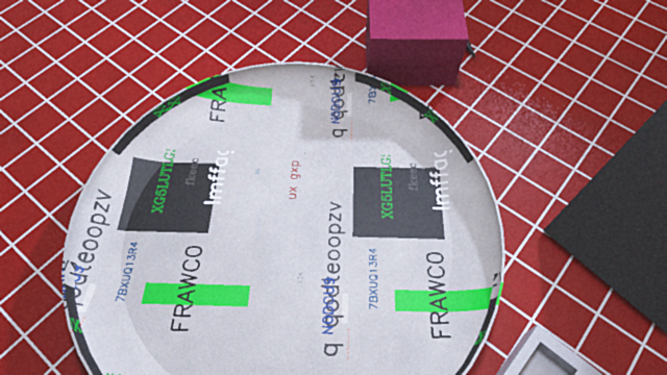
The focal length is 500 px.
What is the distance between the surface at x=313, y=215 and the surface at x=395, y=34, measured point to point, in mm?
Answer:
122
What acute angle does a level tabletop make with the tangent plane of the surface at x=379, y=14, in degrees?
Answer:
0
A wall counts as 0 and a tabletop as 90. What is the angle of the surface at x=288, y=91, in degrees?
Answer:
69
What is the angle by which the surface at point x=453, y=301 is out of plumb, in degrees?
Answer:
74
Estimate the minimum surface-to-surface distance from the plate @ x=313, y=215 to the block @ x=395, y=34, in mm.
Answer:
7
